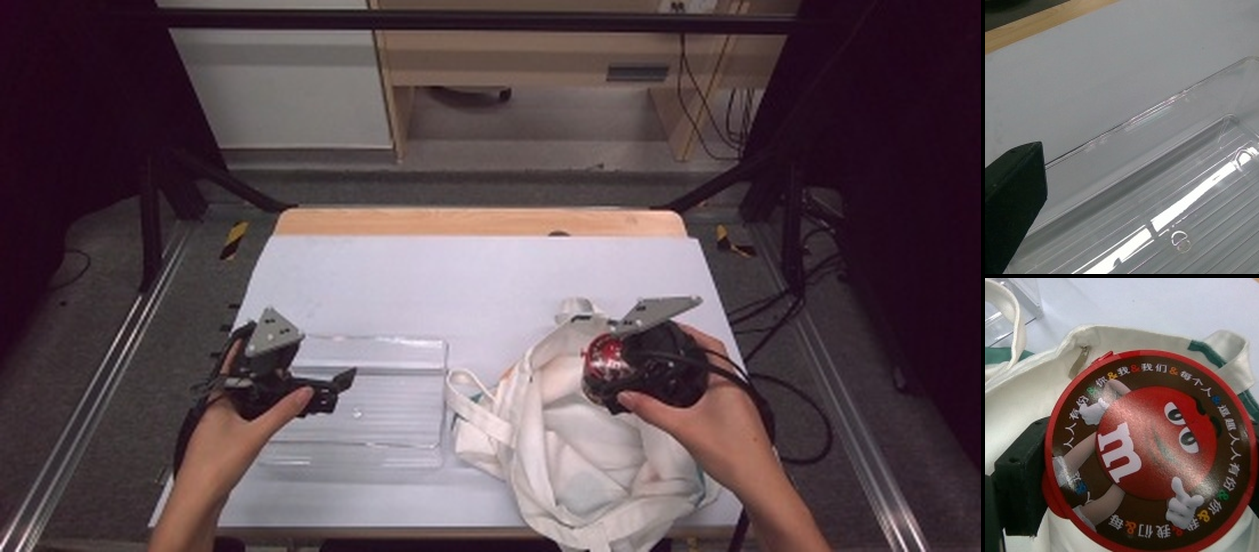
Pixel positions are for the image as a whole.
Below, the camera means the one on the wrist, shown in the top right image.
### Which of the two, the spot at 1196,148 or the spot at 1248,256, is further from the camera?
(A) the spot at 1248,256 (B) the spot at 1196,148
B

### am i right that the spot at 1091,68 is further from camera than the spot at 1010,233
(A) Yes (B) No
A

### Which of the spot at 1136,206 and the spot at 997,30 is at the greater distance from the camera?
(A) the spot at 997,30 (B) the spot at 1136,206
A

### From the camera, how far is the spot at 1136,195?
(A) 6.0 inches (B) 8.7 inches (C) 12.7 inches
B

